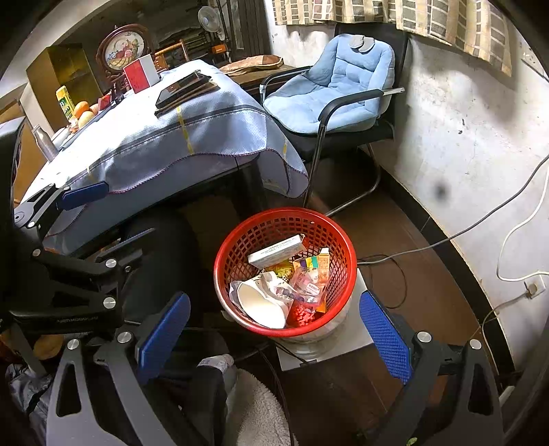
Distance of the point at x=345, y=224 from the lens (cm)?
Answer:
97.6 centimetres, roughly.
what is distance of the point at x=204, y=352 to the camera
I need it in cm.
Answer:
Roughly 26.7 centimetres from the viewpoint.
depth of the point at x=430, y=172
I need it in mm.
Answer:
Its depth is about 695 millimetres.
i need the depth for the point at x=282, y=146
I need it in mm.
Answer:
I'd say 260 millimetres.
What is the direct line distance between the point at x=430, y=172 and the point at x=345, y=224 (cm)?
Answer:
I'd say 47.9 centimetres.
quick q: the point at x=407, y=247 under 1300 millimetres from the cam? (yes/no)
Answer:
yes
